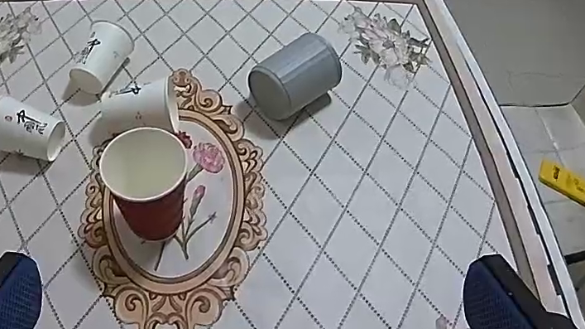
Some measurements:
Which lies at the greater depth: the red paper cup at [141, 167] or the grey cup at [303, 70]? The grey cup
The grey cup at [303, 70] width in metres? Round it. 0.08 metres
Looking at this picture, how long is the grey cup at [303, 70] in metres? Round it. 0.13 metres
